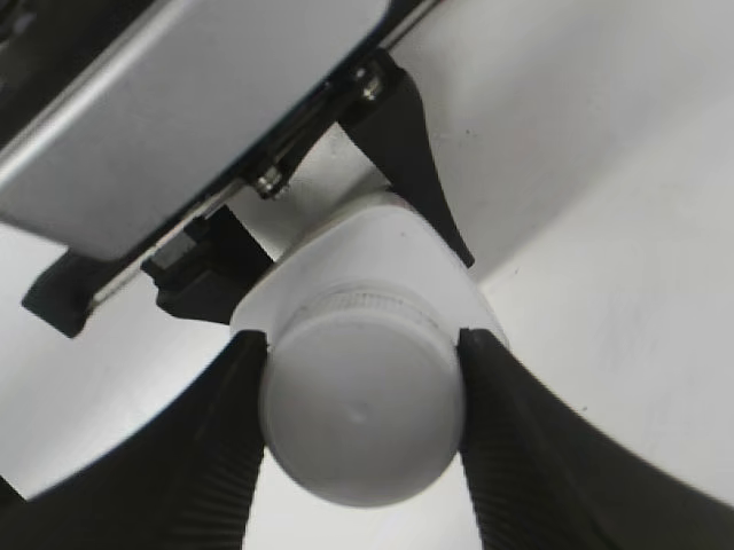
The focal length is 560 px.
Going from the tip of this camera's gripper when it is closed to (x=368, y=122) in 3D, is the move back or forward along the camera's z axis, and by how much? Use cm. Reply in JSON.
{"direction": "forward", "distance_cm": 2.4}

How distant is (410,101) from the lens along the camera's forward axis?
5.79 inches

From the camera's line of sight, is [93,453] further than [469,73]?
Yes

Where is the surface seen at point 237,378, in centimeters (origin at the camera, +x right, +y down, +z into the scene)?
(-2.2, 2.1, 9.6)

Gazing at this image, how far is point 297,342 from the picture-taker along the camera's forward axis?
0.303 feet

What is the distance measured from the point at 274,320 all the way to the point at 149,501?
0.188 feet

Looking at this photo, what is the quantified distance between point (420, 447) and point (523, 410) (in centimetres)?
2.0

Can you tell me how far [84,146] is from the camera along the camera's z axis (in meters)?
0.068

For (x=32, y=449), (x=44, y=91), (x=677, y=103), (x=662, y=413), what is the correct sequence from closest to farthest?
1. (x=44, y=91)
2. (x=677, y=103)
3. (x=662, y=413)
4. (x=32, y=449)

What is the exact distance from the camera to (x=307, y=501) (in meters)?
0.252

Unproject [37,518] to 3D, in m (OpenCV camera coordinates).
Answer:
(-0.035, 0.028, 0.060)

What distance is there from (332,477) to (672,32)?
0.188 m

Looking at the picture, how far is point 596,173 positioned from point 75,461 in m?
0.252

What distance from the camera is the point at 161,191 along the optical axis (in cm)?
7.5

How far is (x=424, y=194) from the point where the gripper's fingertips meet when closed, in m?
0.064

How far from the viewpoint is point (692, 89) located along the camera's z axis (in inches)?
7.83

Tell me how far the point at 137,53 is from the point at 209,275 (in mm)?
93

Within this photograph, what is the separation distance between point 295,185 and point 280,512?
0.148 m

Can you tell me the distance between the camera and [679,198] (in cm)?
20.8

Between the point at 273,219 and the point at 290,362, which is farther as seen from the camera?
the point at 273,219

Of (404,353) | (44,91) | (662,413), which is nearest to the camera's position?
(44,91)

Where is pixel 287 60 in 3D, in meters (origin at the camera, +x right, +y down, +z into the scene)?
(-0.011, -0.025, 0.072)

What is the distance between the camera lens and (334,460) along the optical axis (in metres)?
0.096

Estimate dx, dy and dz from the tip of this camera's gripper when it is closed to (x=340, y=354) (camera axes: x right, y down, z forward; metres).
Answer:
(-0.004, -0.009, -0.029)

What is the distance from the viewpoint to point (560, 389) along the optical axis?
229 mm

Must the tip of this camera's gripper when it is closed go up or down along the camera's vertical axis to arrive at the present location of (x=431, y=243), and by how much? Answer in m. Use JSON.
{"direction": "up", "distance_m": 0.028}

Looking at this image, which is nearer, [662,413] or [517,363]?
[517,363]
